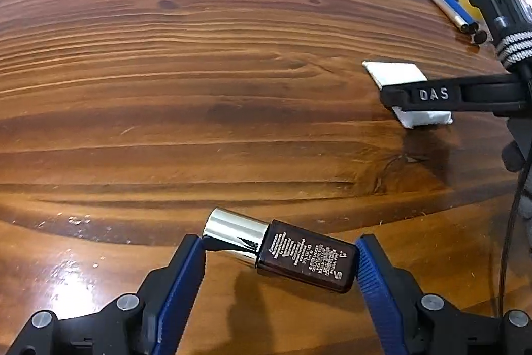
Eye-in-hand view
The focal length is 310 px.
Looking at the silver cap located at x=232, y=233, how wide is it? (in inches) 0.6
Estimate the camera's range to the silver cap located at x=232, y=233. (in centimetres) 11.4
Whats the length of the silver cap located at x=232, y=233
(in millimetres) 23
